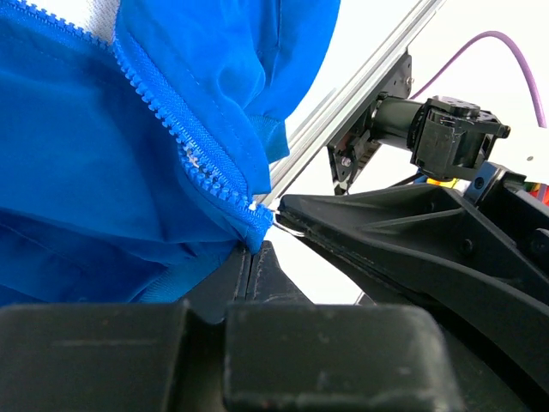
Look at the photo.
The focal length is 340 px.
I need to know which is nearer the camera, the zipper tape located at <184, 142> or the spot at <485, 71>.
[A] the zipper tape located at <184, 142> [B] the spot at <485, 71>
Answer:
[A] the zipper tape located at <184, 142>
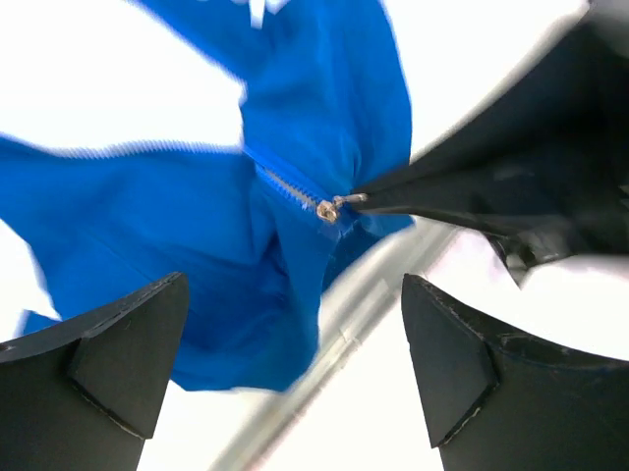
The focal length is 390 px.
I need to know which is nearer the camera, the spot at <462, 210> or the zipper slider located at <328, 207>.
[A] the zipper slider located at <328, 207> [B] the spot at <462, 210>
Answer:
[B] the spot at <462, 210>
